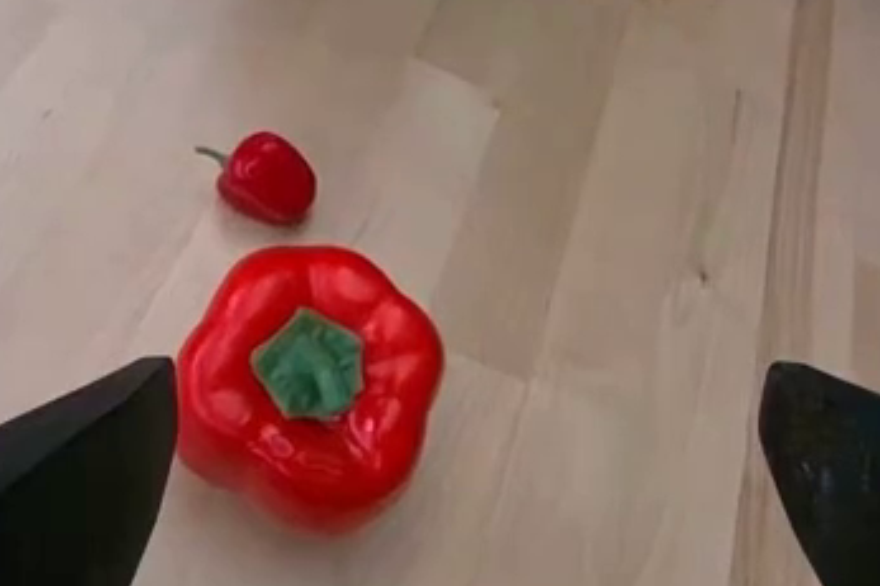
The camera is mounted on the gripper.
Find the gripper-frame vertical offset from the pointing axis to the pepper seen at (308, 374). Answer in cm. You'd move 4.3 cm down.
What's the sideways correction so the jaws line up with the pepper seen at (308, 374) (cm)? Probably 2.9 cm to the left.
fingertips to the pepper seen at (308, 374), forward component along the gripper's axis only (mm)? Still 94 mm.
